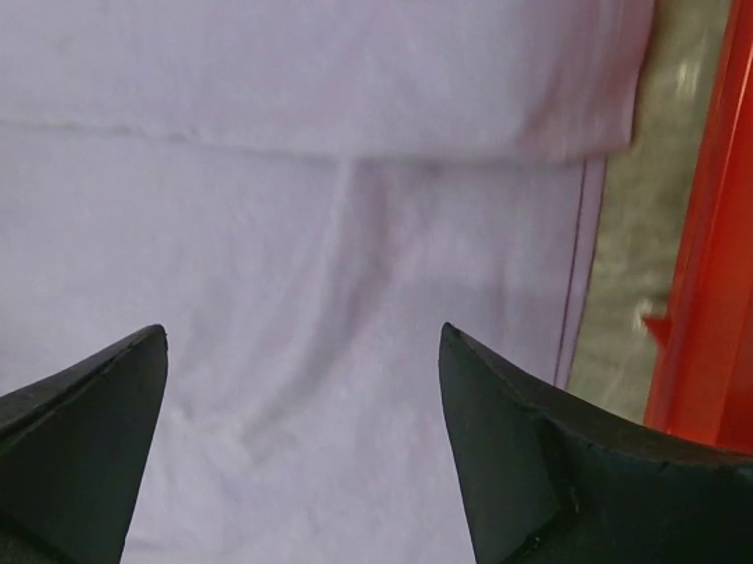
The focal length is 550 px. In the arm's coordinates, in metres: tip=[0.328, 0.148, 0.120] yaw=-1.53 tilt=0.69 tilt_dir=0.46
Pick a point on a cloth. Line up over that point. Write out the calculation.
Cloth: pixel (45, 222)
Going straight down, the gripper lands at: (387, 256)
Error right in the picture ≈ -0.193 m
Error up in the picture ≈ 0.006 m
Picture right, in the arm's axes = (cos(yaw), sin(yaw)) = (cos(-1.53), sin(-1.53)) = (0.041, -0.999)
Picture up, in the arm's axes = (-sin(yaw), cos(yaw)) = (0.999, 0.041)
Move = error right × picture right + error up × picture up = -0.193 × (0.041, -0.999) + 0.006 × (0.999, 0.041) = (-0.002, 0.193) m
Goal = tip + move = (0.328, 0.148) + (-0.002, 0.193) = (0.326, 0.341) m
Distance to move = √((-0.002)² + 0.193²) = 0.193 m
Already lined up (within 0.02 m)? 0.193 ≥ 0.02, so no
